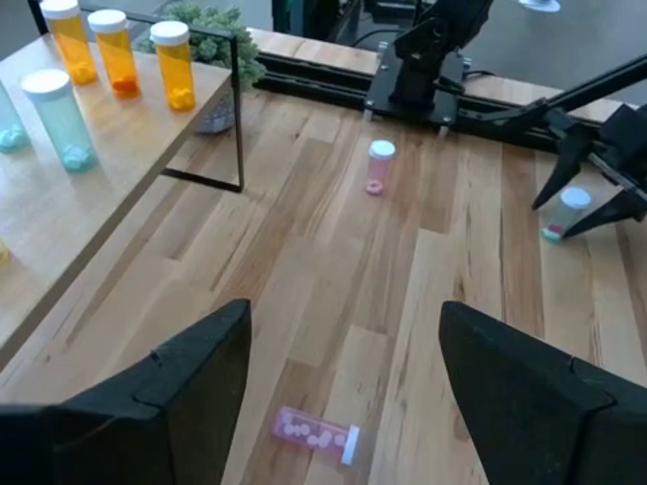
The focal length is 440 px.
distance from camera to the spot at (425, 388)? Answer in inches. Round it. 14 in.
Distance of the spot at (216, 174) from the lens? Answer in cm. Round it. The depth is 52 cm.
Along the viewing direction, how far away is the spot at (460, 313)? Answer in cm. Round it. The camera is 10 cm from the spot at (460, 313).
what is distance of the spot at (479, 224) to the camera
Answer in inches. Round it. I'd say 20 in.
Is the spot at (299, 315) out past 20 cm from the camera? Yes.
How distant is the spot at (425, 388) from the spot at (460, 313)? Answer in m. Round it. Roughly 0.29 m in a straight line.
